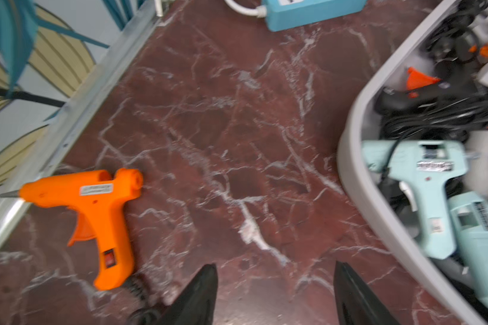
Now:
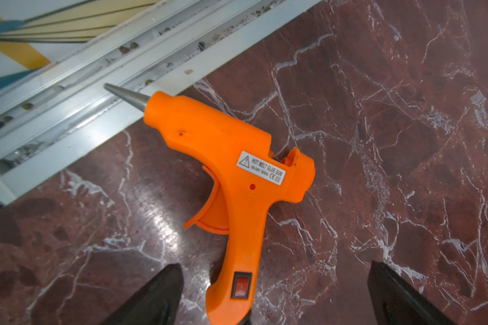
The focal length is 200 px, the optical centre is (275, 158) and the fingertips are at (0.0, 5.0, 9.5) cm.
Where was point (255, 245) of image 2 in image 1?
[109, 231]
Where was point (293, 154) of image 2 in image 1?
[116, 172]
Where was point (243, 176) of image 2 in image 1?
[87, 199]
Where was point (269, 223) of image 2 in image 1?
[133, 219]
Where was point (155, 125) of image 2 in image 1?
[30, 200]
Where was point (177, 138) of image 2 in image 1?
[41, 200]
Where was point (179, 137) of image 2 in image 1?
[42, 198]
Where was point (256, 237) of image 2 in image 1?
[107, 226]
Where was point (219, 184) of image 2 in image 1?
[78, 211]
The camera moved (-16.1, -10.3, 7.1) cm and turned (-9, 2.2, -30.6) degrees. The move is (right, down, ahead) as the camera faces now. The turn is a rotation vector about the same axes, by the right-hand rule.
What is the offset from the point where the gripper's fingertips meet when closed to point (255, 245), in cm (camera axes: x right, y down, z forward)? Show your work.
In image 1: (109, 231)
Lens distortion: small
Corrected for the turn = (109, 231) rotated by (9, -2.2, 30.6) degrees = (91, 103)
Shift in x = 91 - 255 = -164 px
Pixels from centre = 91 - 275 = -184 px
Depth = (focal length * move right - pixels from centre * move ahead) / shift = (200 * (-16.1) - (-184) * 7.1) / (-164) = (-3220 - (-1306.4)) / (-164) = -1913.6 / (-164) = 11.7 cm
Right of the camera: about -1.2 cm
Down from the camera: about 4.7 cm
Offset = (right, down, depth) - fingertips = (-1.2, 4.7, 11.7) - (0.0, 5.0, 9.5) = (-1.2, -0.3, 2.2) cm
Between the fingers? no
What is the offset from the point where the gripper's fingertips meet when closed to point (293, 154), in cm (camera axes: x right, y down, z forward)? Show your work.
In image 1: (116, 172)
Lens distortion: small
Corrected for the turn = (116, 172) rotated by (9, -2.2, 30.6) degrees = (122, 51)
Shift in x = 122 - 293 = -171 px
Pixels from centre = 122 - 275 = -153 px
Depth = (focal length * move right - pixels from centre * move ahead) / shift = (200 * (-16.1) - (-153) * 7.1) / (-171) = (-3220 - (-1086.3)) / (-171) = -2133.7 / (-171) = 12.5 cm
Right of the camera = (x - centre x) * depth / focal length = (293 - 275) * 12.5 / 200 = 1.1 cm
Down from the camera = (y - centre y) * depth / focal length = (154 - 158) * 12.5 / 200 = -0.2 cm
Offset = (right, down, depth) - fingertips = (1.1, -0.2, 12.5) - (0.0, 5.0, 9.5) = (1.1, -5.2, 3.0) cm
Between the fingers? no
